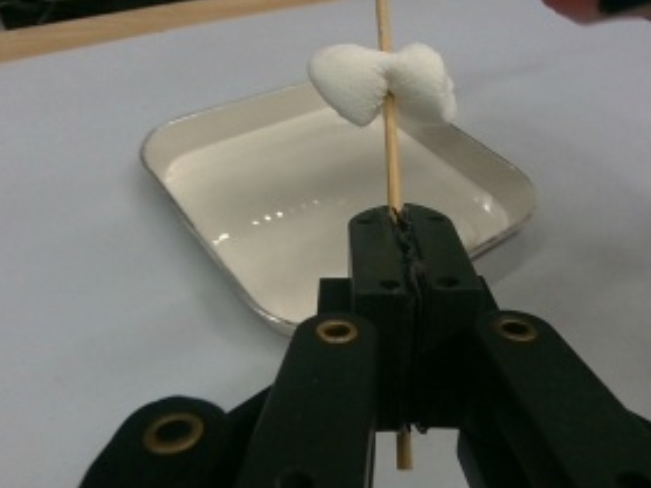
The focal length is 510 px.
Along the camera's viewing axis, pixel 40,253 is 219 mm out.
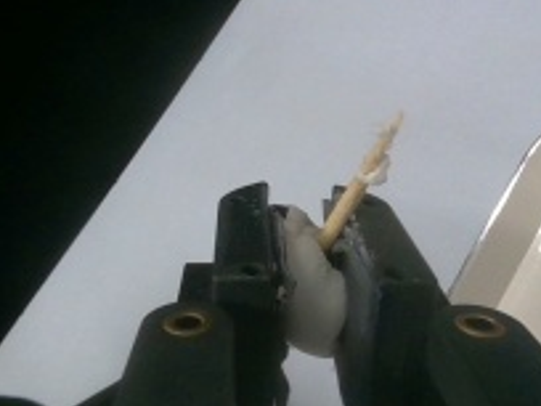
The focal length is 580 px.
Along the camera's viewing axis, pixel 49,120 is 864 mm out.
